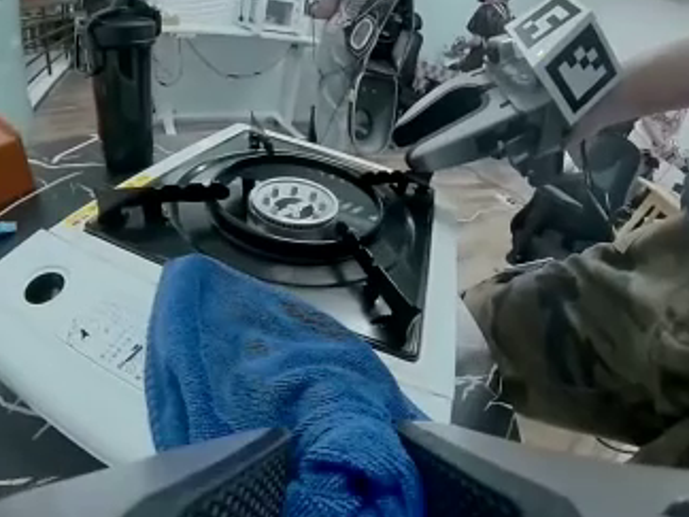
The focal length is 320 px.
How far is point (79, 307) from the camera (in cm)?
13.1
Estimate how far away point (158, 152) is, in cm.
43.0
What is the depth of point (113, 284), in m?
0.147
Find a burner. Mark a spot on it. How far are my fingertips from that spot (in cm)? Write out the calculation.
Where the fingertips would meet: pixel (358, 407), depth ≈ 11.0 cm
Burner: pixel (298, 207), depth ≈ 23.1 cm
Forward = object depth − fingertip depth = 23.1 − 11.0 = 12.1 cm
Right of the fingertips ≈ -3.6 cm
Down from the fingertips ≈ -9.2 cm
Straight-line distance = √(forward² + right² + down²) = √(12.1² + (-3.6)² + (-9.2)²) = 15.6 cm
